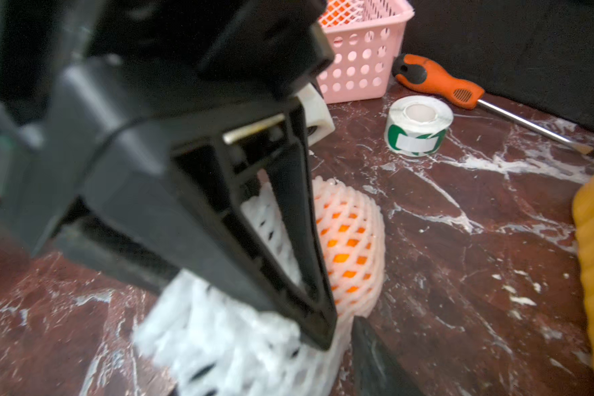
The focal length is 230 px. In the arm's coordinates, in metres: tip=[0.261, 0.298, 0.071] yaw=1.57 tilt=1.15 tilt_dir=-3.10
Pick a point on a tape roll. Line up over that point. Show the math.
Tape roll: at (419, 116)
Where the gripper would land: (303, 350)
Offset right in the image ≈ 0.116 m
Offset up in the image ≈ 0.172 m
Image right, in the arm's axes = (cos(yaw), sin(yaw)) = (cos(1.57), sin(1.57)) = (0.001, 1.000)
Image up, in the arm's axes = (-sin(yaw), cos(yaw)) = (-1.000, 0.001)
Move = offset right · image right + offset up · image up = 0.116 · (0.001, 1.000) + 0.172 · (-1.000, 0.001) = (-0.172, 0.116) m
New position = tip + move = (0.261, 0.298) + (-0.172, 0.116) = (0.089, 0.414) m
Length of the move = √((-0.172)² + 0.116²) = 0.207 m
Lined up before the move (within 0.02 m)? 0.207 ≥ 0.02, so no
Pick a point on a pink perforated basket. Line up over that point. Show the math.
Pink perforated basket: at (363, 26)
Where the gripper would land: (303, 350)
Offset right in the image ≈ 0.063 m
Offset up in the image ≈ 0.217 m
Image right, in the arm's axes = (cos(yaw), sin(yaw)) = (cos(1.57), sin(1.57)) = (0.001, 1.000)
Image up, in the arm's axes = (-sin(yaw), cos(yaw)) = (-1.000, 0.001)
Move = offset right · image right + offset up · image up = 0.063 · (0.001, 1.000) + 0.217 · (-1.000, 0.001) = (-0.217, 0.063) m
New position = tip + move = (0.261, 0.298) + (-0.217, 0.063) = (0.044, 0.361) m
Length of the move = √((-0.217)² + 0.063²) = 0.226 m
Lined up before the move (within 0.02 m)? 0.226 ≥ 0.02, so no
